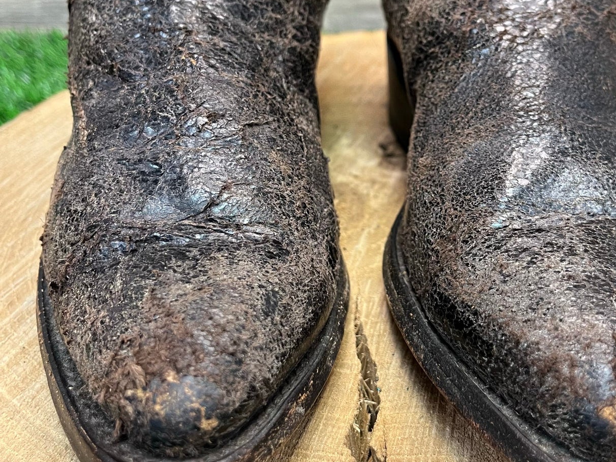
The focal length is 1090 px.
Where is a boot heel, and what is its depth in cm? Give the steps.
Pixel: (398, 97)
Edges: (389, 38), (405, 150)
Size in pixels = √((405 − 389)² + (150 − 38)²) = 113 px
Actual size ≈ 4.8 cm
Distance from the camera = focal length × actual size / size in pixels = 1090 × 4.8 / 113 = 46.3 cm
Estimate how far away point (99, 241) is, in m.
0.32
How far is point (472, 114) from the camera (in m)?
0.36
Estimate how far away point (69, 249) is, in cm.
32.5
